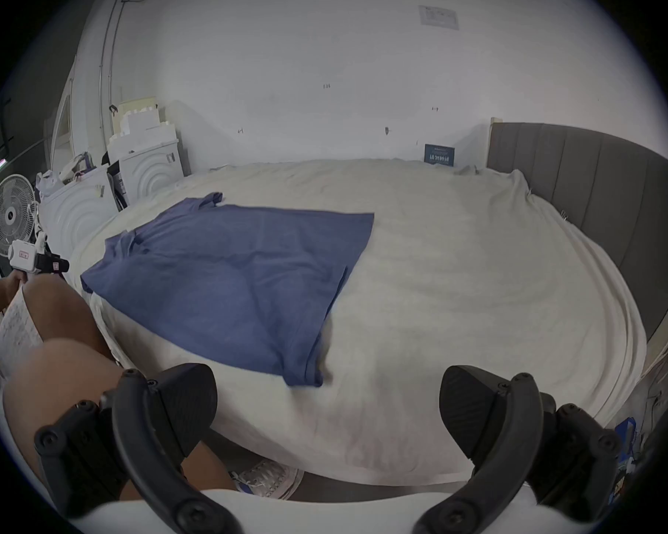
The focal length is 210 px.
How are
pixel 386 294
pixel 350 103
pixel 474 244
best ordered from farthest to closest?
pixel 350 103, pixel 474 244, pixel 386 294

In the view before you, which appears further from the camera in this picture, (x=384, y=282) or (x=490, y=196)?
(x=490, y=196)

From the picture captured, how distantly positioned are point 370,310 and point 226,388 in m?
0.164

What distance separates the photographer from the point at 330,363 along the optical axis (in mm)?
172

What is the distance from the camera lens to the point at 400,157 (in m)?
1.067

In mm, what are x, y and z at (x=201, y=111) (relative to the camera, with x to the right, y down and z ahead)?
(-1021, -1203, 1105)

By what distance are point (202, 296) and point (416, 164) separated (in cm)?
102.7

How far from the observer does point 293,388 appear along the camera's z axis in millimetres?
159

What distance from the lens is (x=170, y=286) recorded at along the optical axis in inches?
9.93

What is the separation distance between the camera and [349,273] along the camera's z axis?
0.265 meters

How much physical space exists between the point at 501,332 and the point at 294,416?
0.218 metres

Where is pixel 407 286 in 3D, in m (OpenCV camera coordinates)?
(0.087, 0.023, 0.240)

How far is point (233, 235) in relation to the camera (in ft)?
1.161

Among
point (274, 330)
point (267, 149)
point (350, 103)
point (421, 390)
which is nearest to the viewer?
point (421, 390)

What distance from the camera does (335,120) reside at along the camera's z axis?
1024mm

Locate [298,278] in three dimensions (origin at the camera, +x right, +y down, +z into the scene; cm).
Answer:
(-4.4, 1.4, 25.9)

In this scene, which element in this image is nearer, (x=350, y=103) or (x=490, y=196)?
(x=490, y=196)

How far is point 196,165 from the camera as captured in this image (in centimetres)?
140.0

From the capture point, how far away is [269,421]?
0.137 m

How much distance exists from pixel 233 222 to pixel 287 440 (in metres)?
0.392

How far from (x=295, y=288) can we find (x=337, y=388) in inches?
4.98

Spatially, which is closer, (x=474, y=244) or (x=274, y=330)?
(x=274, y=330)

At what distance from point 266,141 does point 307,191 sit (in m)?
0.976
